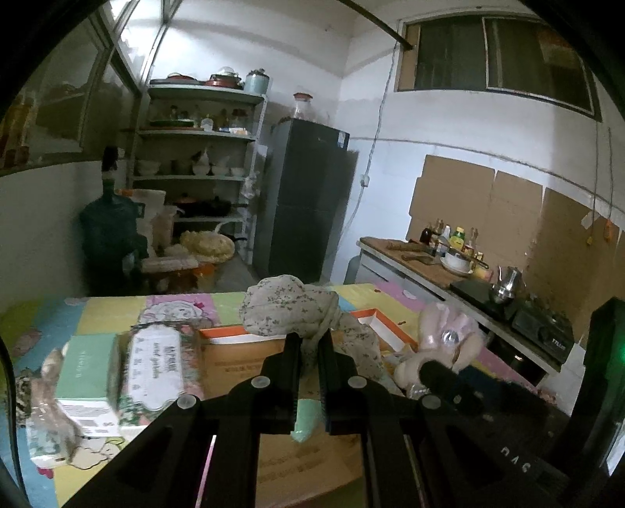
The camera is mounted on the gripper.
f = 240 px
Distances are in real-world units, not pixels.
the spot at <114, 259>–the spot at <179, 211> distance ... 636 millimetres
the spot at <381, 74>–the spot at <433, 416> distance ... 2524 millimetres
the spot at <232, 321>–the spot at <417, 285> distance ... 885 millimetres
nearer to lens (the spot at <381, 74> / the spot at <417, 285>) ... The spot at <417, 285>
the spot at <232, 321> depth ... 359 millimetres
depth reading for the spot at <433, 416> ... 57 millimetres
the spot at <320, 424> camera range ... 217 millimetres
